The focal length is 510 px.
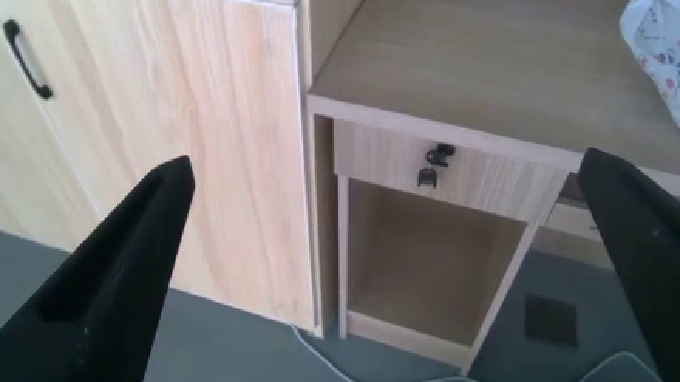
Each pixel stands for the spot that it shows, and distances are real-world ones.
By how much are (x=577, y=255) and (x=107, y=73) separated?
106.1 cm

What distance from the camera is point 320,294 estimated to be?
93.9cm

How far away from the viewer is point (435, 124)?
1.888ft

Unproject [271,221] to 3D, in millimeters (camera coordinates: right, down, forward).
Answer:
(-109, 51, 804)

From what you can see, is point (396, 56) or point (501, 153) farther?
point (396, 56)

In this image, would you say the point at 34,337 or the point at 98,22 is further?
the point at 98,22

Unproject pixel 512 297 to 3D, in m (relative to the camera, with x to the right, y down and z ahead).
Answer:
(0.390, 0.243, 1.143)

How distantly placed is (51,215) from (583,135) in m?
0.97

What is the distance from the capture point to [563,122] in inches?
22.80

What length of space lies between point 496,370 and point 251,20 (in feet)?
2.83

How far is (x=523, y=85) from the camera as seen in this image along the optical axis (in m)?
0.62

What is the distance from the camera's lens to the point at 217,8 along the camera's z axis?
55.4cm

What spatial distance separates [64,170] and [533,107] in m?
0.77

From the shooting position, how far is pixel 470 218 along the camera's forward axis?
45.44 inches

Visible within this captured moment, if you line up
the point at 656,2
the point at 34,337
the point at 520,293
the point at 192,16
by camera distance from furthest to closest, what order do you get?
the point at 520,293
the point at 656,2
the point at 192,16
the point at 34,337

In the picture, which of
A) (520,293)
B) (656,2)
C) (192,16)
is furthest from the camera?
(520,293)

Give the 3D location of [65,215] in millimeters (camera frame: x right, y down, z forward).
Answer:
(-545, 50, 995)

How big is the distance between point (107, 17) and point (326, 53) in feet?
0.88

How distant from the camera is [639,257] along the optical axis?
0.10 m

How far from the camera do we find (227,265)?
0.94 meters

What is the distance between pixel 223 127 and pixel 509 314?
777 mm

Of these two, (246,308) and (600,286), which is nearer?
(246,308)

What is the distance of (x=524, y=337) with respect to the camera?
1.09m
